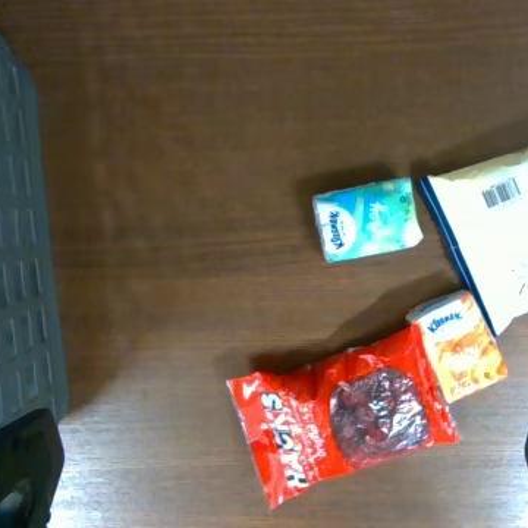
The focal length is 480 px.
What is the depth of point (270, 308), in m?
0.398
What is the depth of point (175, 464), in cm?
41.6
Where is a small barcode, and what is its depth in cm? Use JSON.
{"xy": [503, 191], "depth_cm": 35.2}
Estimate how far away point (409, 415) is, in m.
0.368
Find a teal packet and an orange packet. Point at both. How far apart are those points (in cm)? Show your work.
Teal packet: pixel (365, 214), depth ≈ 35.2 cm
Orange packet: pixel (467, 361), depth ≈ 36.8 cm
Difference in the image plane ≈ 13.8 cm
Depth difference = 36.8 − 35.2 = 1.6 cm
Distance = √(difference in the image plane² + depth difference²) = √(13.8² + 1.6²) = 13.9 cm
